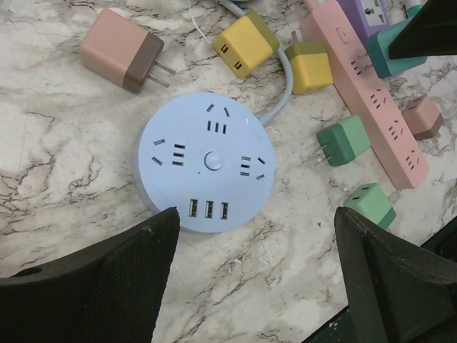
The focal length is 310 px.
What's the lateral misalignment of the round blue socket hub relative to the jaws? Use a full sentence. I need to move sideways to line up with the round blue socket hub, and the move is 4 centimetres left.
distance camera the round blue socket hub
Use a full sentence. Relative to the camera, the round blue socket hub sits at a depth of 23 centimetres.
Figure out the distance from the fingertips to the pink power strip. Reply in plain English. Distance from the fingertips to the pink power strip: 25 centimetres.
